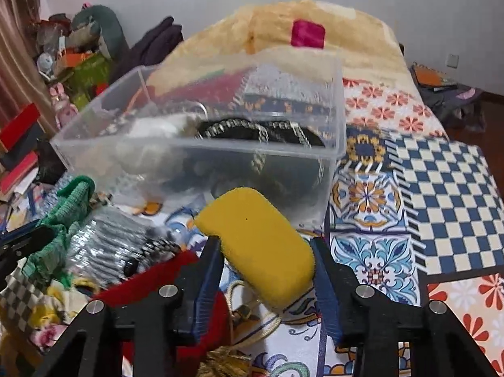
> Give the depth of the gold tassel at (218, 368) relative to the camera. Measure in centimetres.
10.1
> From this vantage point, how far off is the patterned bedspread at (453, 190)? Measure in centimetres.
18.3
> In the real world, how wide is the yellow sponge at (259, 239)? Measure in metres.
0.034
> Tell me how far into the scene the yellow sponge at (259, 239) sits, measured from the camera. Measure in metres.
0.113
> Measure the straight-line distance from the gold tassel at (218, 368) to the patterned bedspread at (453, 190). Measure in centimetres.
23.2
